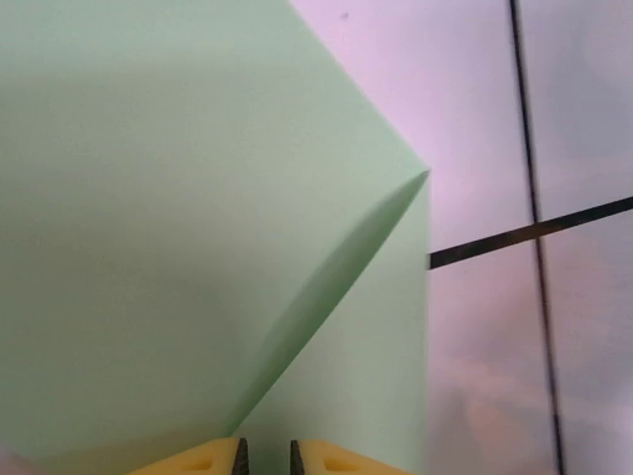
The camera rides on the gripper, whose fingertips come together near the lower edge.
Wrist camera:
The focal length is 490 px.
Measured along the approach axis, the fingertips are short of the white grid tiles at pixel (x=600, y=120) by 8.6 cm.
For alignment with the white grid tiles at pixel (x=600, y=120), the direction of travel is right.
